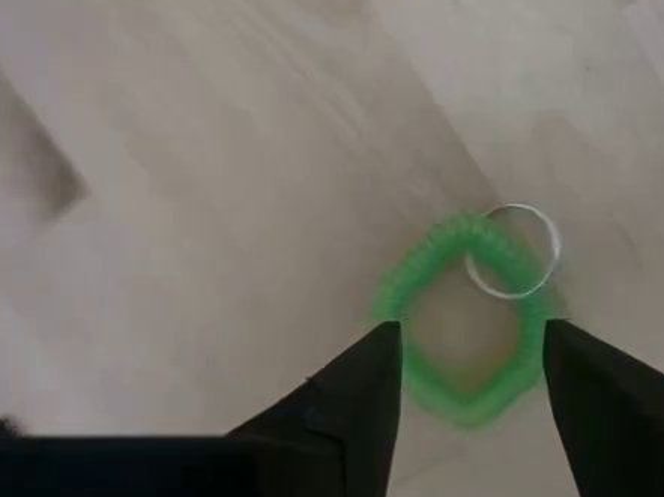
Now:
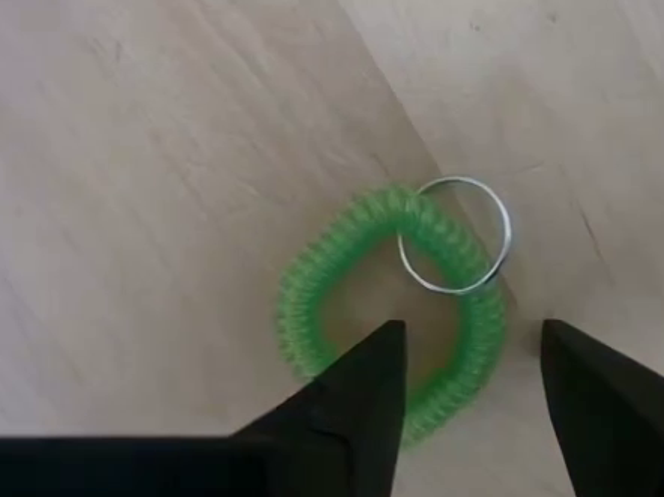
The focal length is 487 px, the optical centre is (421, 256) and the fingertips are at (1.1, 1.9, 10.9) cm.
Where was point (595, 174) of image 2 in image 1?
[629, 197]
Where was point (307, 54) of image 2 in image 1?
[389, 110]
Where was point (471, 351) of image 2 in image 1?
[528, 346]
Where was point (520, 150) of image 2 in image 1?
[564, 180]
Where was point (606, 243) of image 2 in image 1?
[643, 253]
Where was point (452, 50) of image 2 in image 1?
[505, 101]
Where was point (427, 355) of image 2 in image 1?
[494, 349]
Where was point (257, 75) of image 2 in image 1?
[352, 128]
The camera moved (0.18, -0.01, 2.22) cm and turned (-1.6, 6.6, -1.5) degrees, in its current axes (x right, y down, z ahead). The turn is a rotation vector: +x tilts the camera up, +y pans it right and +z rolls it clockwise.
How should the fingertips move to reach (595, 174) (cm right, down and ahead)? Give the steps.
Same point in image 1: (629, 197)
Lens distortion: small
Corrected for the turn = (629, 197) rotated by (1.6, -6.6, 1.5) degrees = (568, 190)
Parallax in x = 568 − 595 = -27 px
Pixels from centre = 568 − 421 = 147 px
Depth = (focal length × move right − pixels from centre × move ahead) / parallax = (487 × 0.18 − 147 × 2.22) / (-27) = (87.66 − 326.34) / (-27) = -238.68 / (-27) = 8.8 cm
Right of the camera = (x − centre x) × depth / focal length = (595 − 421) × 8.8 / 487 = 3.1 cm
Down from the camera = (y − centre y) × depth / focal length = (174 − 256) × 8.8 / 487 = -1.5 cm
Offset = (right, down, depth) − fingertips = (3.1, -1.5, 8.8) − (1.1, 1.9, 10.9) = (2.0, -3.4, -2.1) cm
Between the fingers? no
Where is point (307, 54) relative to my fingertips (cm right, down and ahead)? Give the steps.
Same point in image 1: (389, 110)
Lens distortion: small
Corrected for the turn = (389, 110) rotated by (1.6, -6.6, 1.5) degrees = (336, 91)
Parallax in y = 91 − 54 = 37 px
Pixels from centre = 91 − 256 = -165 px
Depth = (focal length × move down − pixels from centre × move ahead) / parallax = (487 × (-0.01) − (-165) × 2.22) / 37 = (-4.87 − (-366.3)) / 37 = 361.43 / 37 = 9.8 cm
Right of the camera = (x − centre x) × depth / focal length = (307 − 421) × 9.8 / 487 = -2.3 cm
Down from the camera = (y − centre y) × depth / focal length = (54 − 256) × 9.8 / 487 = -4.1 cm
Offset = (right, down, depth) − fingertips = (-2.3, -4.1, 9.8) − (1.1, 1.9, 10.9) = (-3.4, -6.0, -1.1) cm
Between the fingers? no
